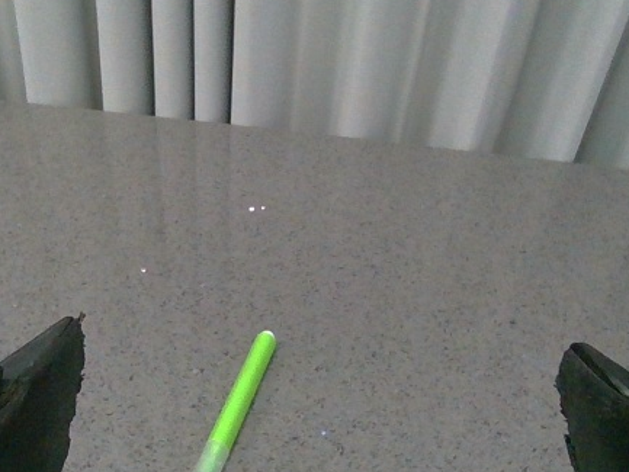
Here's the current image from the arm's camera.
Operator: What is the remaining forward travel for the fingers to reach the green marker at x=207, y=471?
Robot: Roughly 13.4 cm
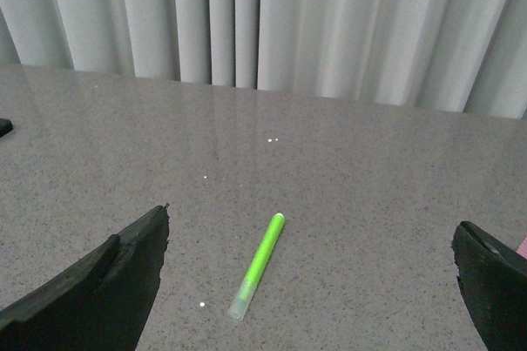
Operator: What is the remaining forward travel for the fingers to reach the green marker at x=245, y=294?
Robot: Roughly 13.7 cm
